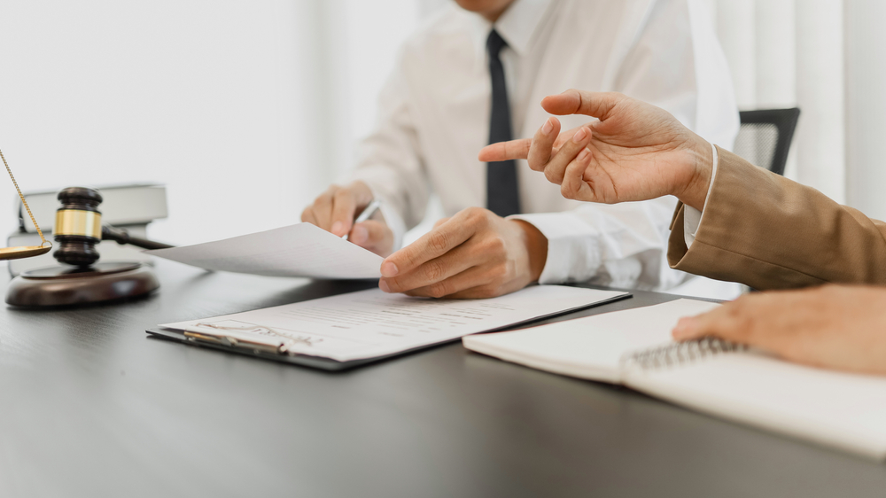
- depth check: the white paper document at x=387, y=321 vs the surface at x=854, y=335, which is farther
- The white paper document at x=387, y=321.
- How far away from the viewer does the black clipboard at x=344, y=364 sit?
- Roughly 453 millimeters.
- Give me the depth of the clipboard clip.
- Roughly 500 millimeters.
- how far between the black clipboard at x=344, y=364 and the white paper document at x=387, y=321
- Roughly 111 millimeters.
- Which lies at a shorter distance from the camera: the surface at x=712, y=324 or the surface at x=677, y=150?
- The surface at x=712, y=324.
